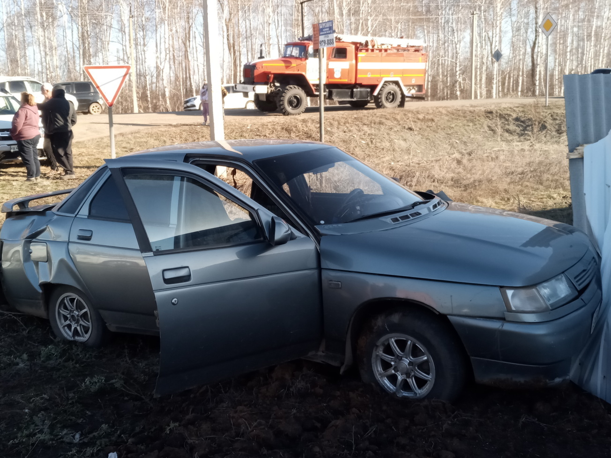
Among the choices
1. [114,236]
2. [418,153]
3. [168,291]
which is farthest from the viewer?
[418,153]

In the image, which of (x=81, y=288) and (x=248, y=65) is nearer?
(x=81, y=288)

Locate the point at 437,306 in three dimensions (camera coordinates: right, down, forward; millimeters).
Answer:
(725, 430, 3840)

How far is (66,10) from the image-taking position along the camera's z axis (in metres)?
53.7

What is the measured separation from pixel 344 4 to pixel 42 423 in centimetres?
5096

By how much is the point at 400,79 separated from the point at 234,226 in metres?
22.7

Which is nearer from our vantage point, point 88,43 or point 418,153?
point 418,153

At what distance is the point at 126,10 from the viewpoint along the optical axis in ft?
171

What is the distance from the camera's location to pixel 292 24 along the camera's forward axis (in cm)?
5653

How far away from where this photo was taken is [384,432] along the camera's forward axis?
12.1 ft

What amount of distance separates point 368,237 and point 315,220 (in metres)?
0.41

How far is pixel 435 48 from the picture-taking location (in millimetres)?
61416

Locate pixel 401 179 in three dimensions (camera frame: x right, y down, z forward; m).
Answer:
(1.89, -0.98, 13.78)

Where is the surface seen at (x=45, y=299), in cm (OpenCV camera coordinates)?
(-210, 57, 557)

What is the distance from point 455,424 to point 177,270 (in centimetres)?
174

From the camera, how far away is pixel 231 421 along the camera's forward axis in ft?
12.9

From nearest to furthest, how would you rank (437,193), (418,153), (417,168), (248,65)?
(437,193), (417,168), (418,153), (248,65)

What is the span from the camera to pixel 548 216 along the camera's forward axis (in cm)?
998

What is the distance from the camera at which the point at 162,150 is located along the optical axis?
5023 millimetres

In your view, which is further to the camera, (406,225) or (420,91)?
(420,91)

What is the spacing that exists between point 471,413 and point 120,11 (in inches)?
2110

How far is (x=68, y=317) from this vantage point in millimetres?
5490

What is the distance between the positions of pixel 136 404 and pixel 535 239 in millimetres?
2749
